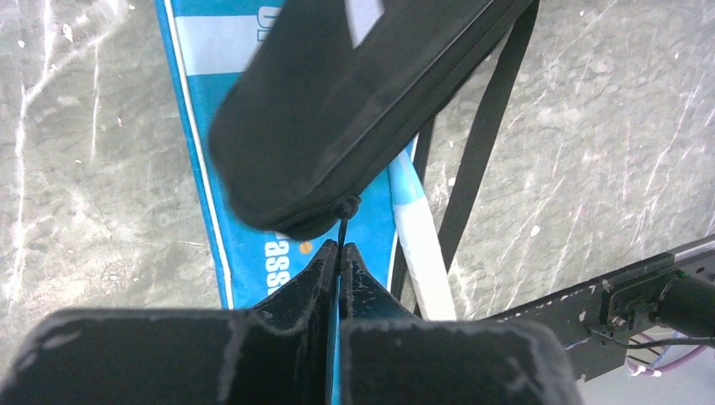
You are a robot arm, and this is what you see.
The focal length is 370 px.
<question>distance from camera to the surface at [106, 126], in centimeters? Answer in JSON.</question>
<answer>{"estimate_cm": 19.0}</answer>
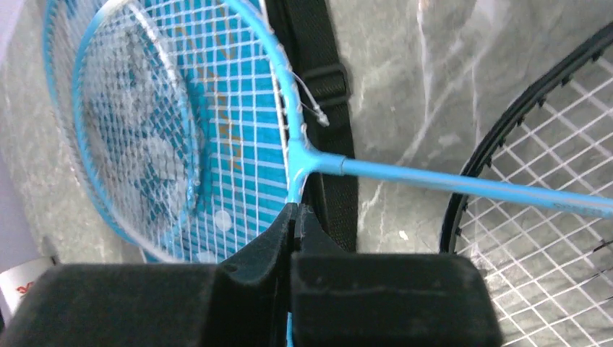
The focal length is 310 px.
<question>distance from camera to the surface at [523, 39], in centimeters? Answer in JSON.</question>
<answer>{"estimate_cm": 12.1}</answer>
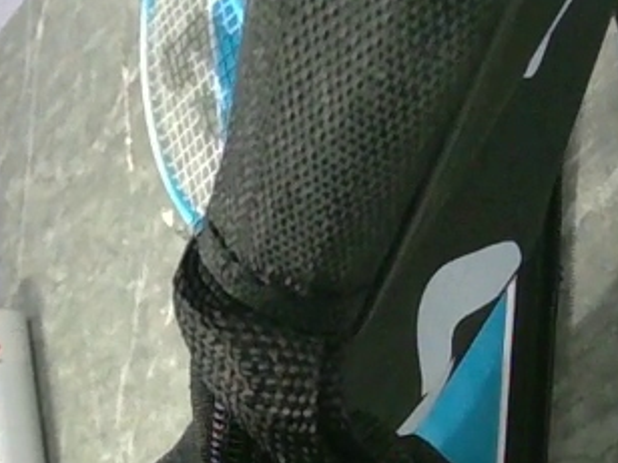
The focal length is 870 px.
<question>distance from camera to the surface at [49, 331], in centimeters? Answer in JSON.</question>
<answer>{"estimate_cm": 72.3}</answer>
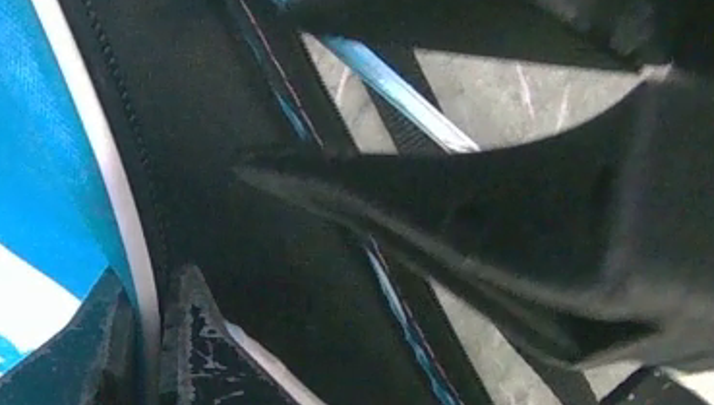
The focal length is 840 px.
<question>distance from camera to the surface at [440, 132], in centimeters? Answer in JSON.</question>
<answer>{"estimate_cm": 25.9}</answer>
